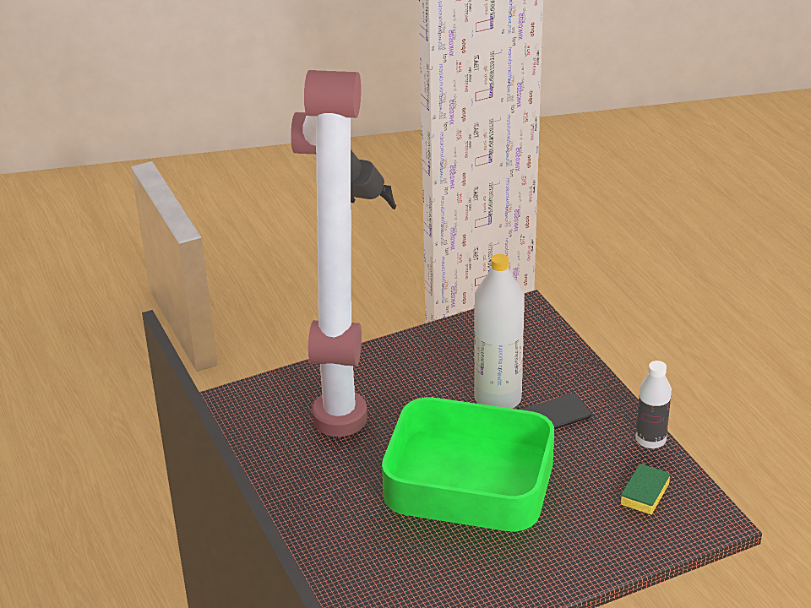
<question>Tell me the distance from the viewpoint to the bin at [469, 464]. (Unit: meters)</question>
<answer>2.73 meters</answer>
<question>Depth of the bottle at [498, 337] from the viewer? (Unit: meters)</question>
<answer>2.74 meters</answer>
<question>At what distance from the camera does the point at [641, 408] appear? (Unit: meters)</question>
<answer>2.71 meters</answer>
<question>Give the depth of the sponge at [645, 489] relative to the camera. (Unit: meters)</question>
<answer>2.63 meters</answer>
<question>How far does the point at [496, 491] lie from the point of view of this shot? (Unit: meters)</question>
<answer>2.67 meters</answer>
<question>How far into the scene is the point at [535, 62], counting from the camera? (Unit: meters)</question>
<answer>3.80 meters</answer>
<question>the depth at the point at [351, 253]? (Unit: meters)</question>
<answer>4.73 meters</answer>
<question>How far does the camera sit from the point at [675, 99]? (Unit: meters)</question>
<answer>5.43 meters</answer>
